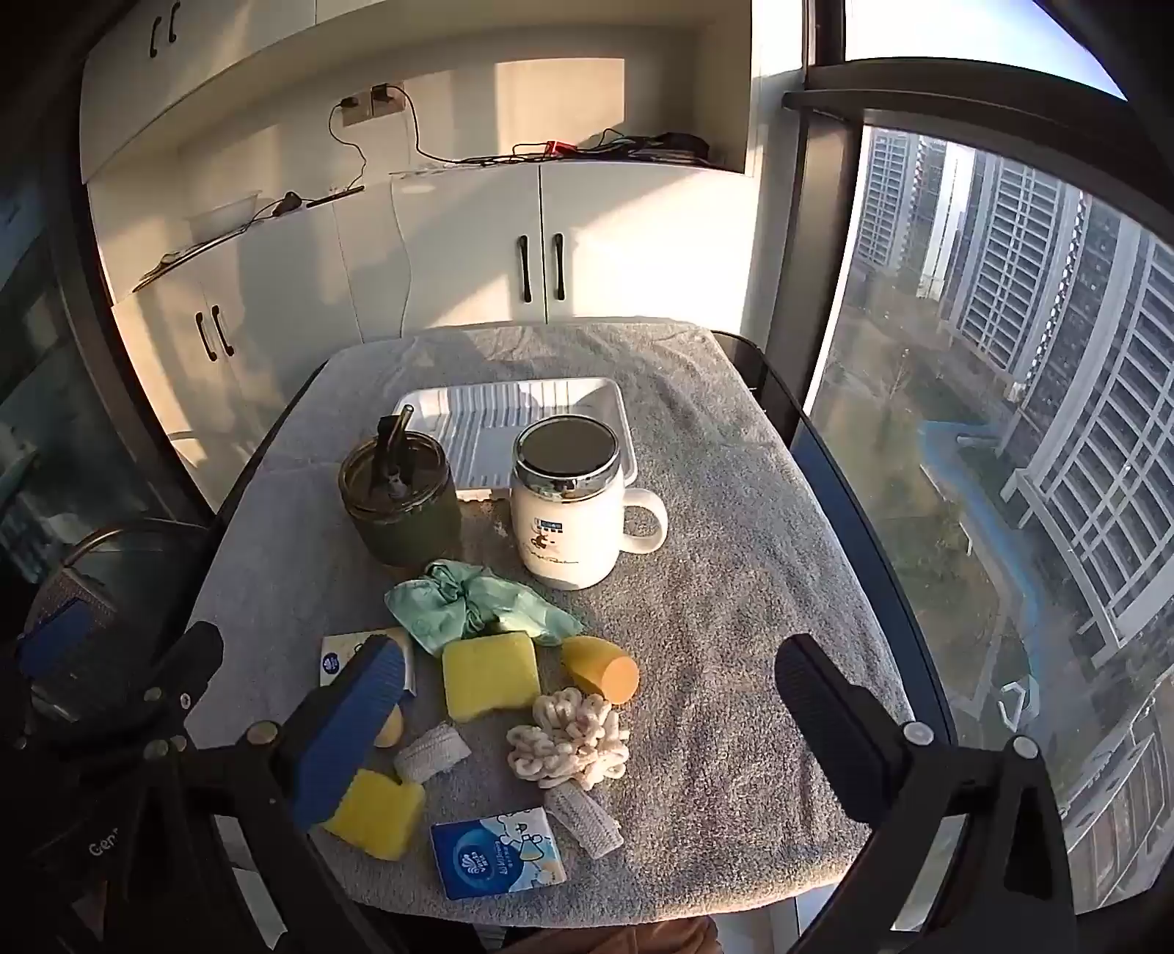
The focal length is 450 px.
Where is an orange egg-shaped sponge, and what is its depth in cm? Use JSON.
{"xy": [601, 667], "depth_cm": 28.7}
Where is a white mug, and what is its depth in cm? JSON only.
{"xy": [569, 514], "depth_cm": 30.9}
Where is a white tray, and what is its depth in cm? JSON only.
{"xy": [469, 418], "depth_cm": 54.1}
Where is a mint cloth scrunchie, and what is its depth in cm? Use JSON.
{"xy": [469, 598], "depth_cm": 31.8}
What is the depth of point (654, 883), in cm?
21.0
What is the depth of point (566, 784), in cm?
24.6
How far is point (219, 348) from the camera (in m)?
0.732
